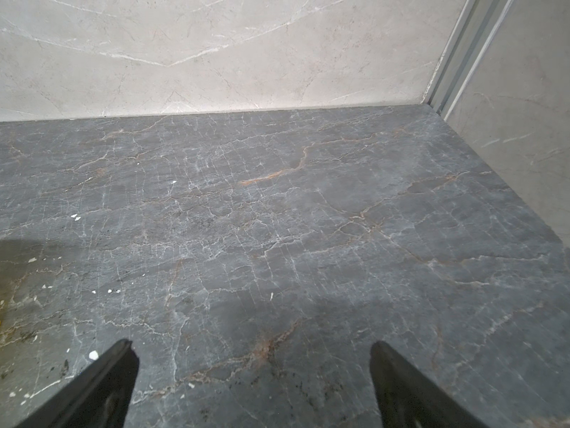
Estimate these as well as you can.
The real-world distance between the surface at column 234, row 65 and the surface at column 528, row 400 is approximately 450 millimetres.
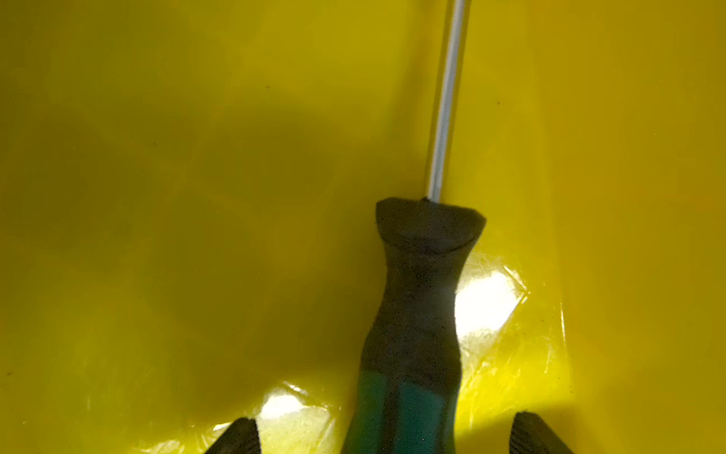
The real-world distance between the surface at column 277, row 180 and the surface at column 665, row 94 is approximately 88 millimetres.
